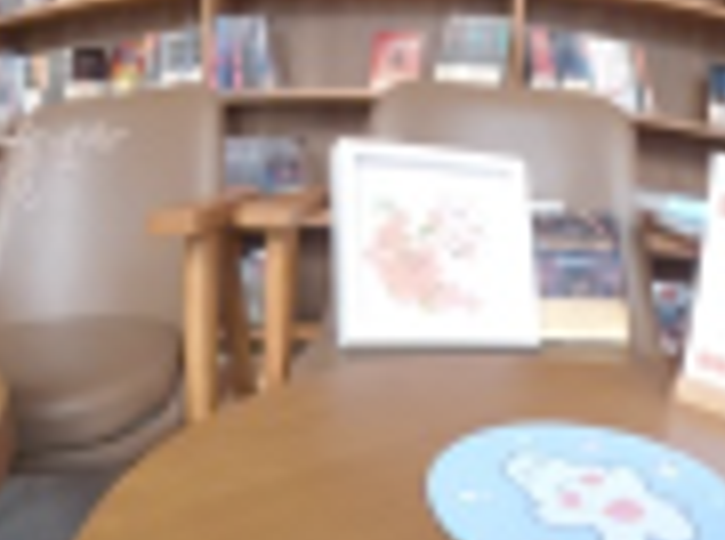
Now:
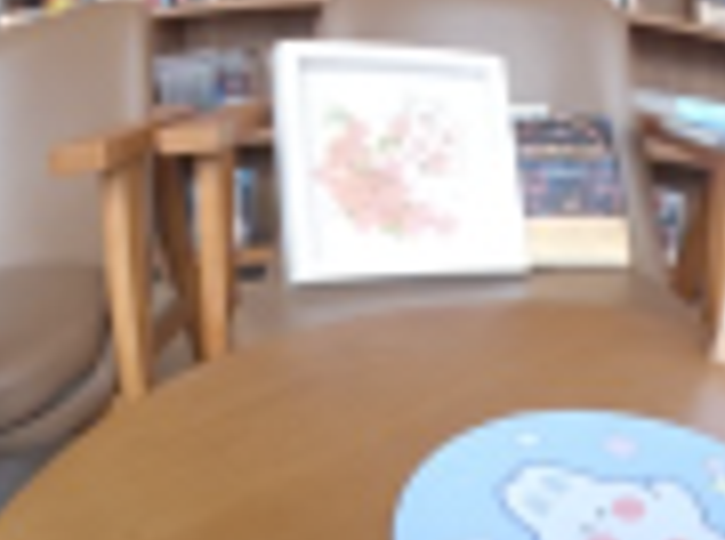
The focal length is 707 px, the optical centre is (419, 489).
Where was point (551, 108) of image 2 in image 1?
[566, 205]
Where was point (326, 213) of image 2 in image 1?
[372, 288]
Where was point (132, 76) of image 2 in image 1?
[205, 155]
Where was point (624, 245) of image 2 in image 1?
[623, 326]
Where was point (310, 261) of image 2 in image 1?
[357, 327]
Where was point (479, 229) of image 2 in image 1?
[499, 308]
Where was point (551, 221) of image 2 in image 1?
[561, 303]
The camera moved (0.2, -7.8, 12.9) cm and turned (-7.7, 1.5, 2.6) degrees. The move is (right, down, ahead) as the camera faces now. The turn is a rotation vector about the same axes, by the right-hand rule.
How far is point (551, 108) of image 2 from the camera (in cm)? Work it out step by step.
Match in image 1: (566, 205)
Lens distortion: too large to triangulate
Depth ≈ 85.2 cm
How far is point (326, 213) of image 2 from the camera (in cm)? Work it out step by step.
Match in image 1: (372, 288)
Lens distortion: too large to triangulate
Depth ≈ 72.7 cm
